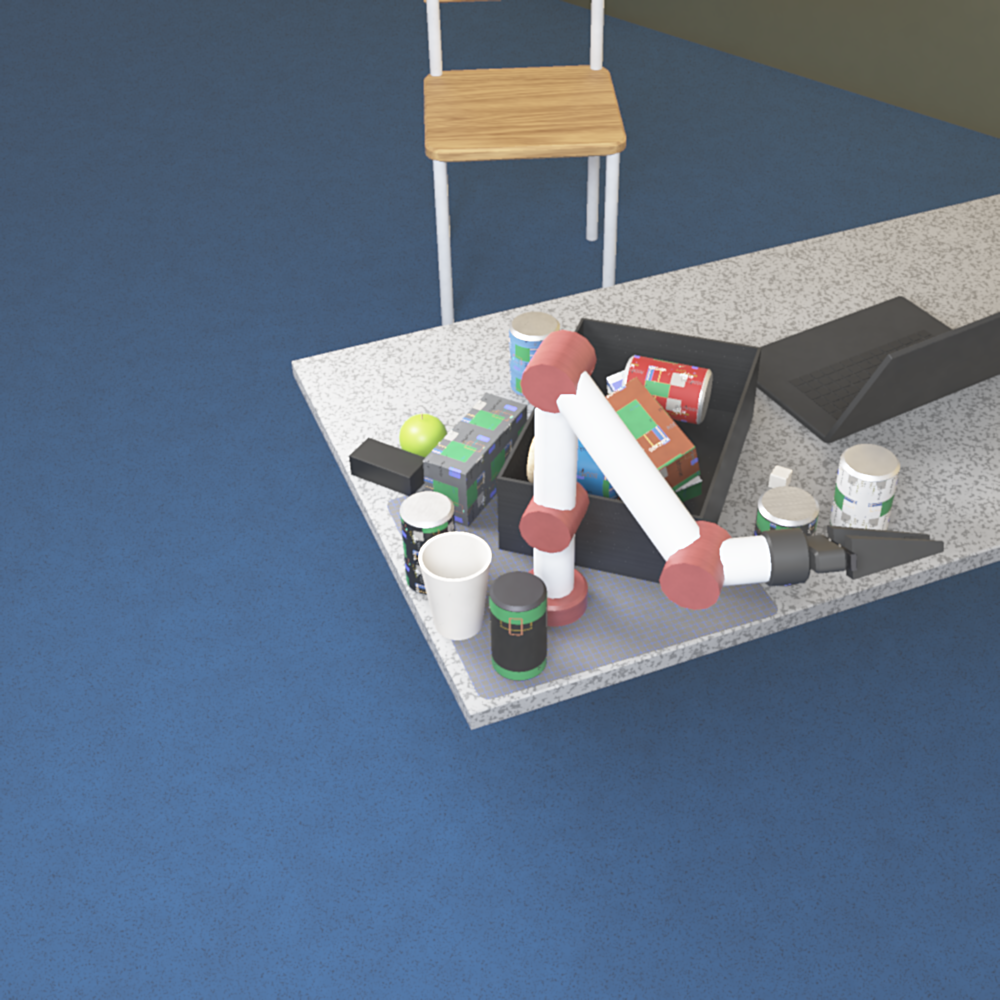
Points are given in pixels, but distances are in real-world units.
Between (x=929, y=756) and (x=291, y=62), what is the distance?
3.177 metres

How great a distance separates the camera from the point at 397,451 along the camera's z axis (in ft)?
6.352

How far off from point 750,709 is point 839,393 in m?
0.639

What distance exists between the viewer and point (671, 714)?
2422 mm

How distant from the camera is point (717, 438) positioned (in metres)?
1.997

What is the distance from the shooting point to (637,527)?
1731 millimetres

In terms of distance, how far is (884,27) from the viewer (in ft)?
13.470

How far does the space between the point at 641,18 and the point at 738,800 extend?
10.463 feet

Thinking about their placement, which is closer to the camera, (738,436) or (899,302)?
(738,436)

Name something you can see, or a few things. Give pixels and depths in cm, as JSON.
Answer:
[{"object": "laptop", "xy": [855, 350], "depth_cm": 214.0}]

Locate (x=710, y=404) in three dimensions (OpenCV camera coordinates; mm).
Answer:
(305, -138, 2045)

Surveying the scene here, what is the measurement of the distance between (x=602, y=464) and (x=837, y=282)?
0.990m

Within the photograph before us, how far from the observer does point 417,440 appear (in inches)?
76.06

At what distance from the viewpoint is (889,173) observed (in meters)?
3.888

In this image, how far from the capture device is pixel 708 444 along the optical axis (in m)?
1.987

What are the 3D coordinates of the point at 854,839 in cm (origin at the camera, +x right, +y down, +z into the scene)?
(55.8, 53.4, 221.9)

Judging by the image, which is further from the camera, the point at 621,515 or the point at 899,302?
the point at 899,302

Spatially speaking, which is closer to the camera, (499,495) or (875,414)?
(499,495)
